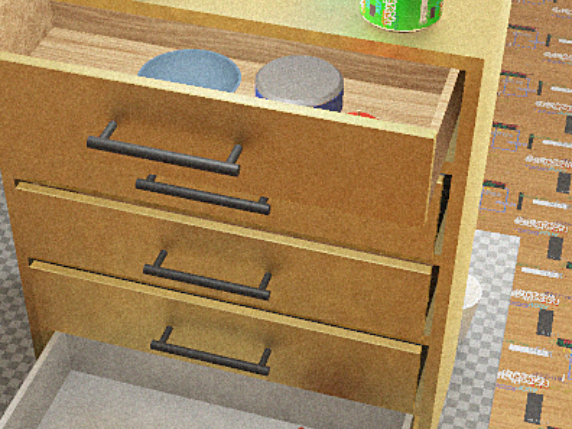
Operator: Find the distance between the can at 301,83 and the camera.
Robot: 1.13 meters
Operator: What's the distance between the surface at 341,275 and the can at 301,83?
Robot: 0.21 meters
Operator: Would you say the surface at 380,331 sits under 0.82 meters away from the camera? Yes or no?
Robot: no
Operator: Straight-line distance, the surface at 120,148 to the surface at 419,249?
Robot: 0.32 meters
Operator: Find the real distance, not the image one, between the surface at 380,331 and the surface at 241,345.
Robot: 0.17 meters
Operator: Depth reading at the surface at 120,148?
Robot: 1.02 meters
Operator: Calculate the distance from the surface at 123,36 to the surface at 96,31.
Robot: 0.03 meters
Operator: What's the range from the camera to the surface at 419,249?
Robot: 1.16 meters
